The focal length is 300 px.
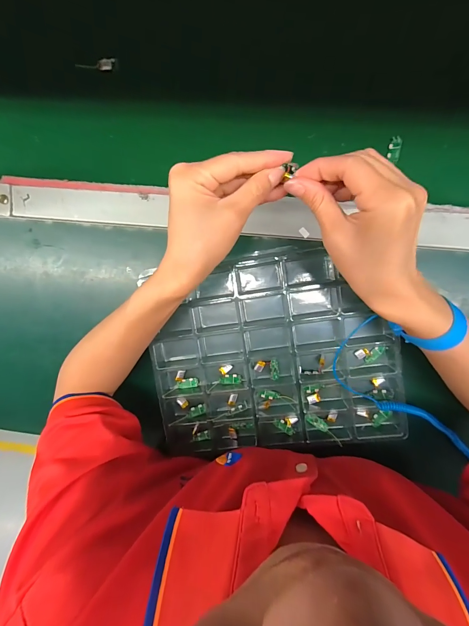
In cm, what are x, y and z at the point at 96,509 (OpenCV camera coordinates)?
(-11.1, 15.8, 24.0)

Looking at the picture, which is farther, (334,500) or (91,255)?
(91,255)

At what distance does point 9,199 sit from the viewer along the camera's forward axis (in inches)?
15.22

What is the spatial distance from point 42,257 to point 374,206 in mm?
396

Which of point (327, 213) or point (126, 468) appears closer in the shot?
point (327, 213)

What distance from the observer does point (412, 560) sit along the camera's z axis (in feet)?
0.631

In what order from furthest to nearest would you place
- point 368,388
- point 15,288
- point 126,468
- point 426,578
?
point 15,288 → point 368,388 → point 126,468 → point 426,578

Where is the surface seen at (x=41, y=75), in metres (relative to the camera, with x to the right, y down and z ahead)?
(-0.423, -0.519, 0.652)

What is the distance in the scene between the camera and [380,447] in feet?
1.424

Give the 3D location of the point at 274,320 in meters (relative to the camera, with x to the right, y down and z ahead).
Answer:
(0.050, 0.009, 0.369)

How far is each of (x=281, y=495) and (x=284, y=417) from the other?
0.484 feet

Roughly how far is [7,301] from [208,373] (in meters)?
0.294

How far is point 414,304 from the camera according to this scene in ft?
0.759

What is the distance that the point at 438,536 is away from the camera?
0.221 metres

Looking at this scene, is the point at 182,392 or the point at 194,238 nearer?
the point at 194,238

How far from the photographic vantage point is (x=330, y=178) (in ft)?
0.696

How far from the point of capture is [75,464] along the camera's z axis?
10.21 inches

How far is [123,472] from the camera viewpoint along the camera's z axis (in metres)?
0.280

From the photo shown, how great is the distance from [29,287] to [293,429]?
398 millimetres

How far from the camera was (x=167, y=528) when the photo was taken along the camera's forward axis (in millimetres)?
212

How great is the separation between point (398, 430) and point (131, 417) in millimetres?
312

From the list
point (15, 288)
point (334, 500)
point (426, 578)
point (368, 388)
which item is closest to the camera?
point (426, 578)

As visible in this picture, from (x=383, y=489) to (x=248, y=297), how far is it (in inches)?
8.98
